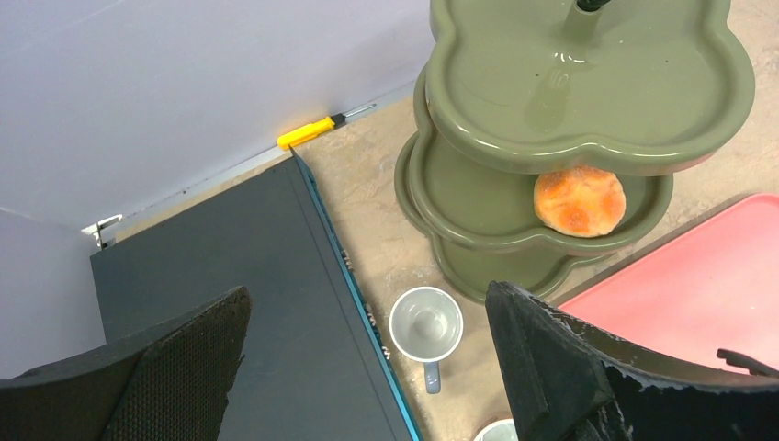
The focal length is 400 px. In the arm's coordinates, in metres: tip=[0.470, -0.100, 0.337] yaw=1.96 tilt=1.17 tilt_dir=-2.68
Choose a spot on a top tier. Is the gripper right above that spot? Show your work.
Top tier: at (612, 87)
Where the gripper would land: (424, 332)
Offset right in the image ≈ 0.129 m
Offset up in the image ≈ 0.130 m
Image right, in the arm's axes = (cos(yaw), sin(yaw)) = (cos(1.96), sin(1.96)) = (-0.379, 0.925)
Image up, in the arm's axes = (-sin(yaw), cos(yaw)) = (-0.925, -0.379)
Move = offset right × image right + offset up × image up = 0.129 × (-0.379, 0.925) + 0.130 × (-0.925, -0.379) = (-0.169, 0.070) m
Goal = tip + move = (0.470, -0.100) + (-0.169, 0.070) = (0.301, -0.030) m
Distance to move = √((-0.169)² + 0.070²) = 0.183 m
Lined up (within 0.02 m)? 0.183 ≥ 0.02, so no
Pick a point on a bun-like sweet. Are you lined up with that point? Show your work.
Bun-like sweet: at (577, 195)
Where the gripper would land: (424, 332)
Offset right in the image ≈ 0.125 m
Offset up in the image ≈ 0.094 m
Image right, in the arm's axes = (cos(yaw), sin(yaw)) = (cos(1.96), sin(1.96)) = (-0.379, 0.925)
Image up, in the arm's axes = (-sin(yaw), cos(yaw)) = (-0.925, -0.379)
Move = offset right × image right + offset up × image up = 0.125 × (-0.379, 0.925) + 0.094 × (-0.925, -0.379) = (-0.134, 0.080) m
Goal = tip + move = (0.470, -0.100) + (-0.134, 0.080) = (0.336, -0.020) m
Distance to move = √((-0.134)² + 0.080²) = 0.156 m
Lined up (within 0.02 m)? 0.156 ≥ 0.02, so no
